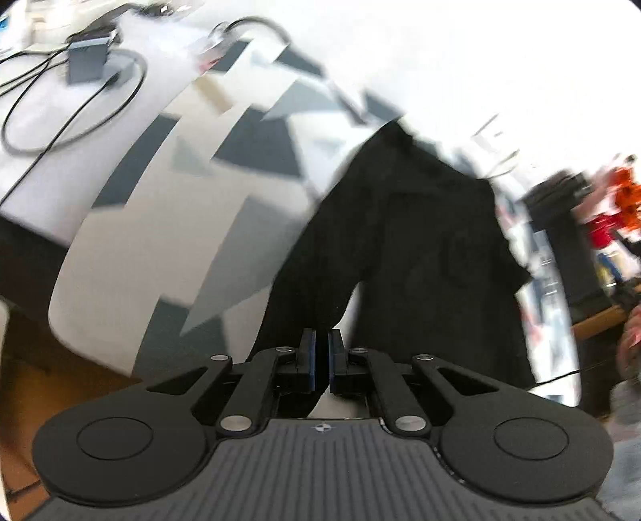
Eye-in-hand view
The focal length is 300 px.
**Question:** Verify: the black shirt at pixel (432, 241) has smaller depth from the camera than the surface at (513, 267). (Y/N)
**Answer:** Y

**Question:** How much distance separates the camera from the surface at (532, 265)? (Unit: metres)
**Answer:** 0.602 metres

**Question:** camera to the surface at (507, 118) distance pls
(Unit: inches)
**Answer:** 21.6 inches

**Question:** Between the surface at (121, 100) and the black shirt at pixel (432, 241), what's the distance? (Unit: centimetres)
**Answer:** 42.5 centimetres

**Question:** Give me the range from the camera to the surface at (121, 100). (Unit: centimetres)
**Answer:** 23.5 centimetres

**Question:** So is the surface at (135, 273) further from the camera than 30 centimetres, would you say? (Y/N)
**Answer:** N

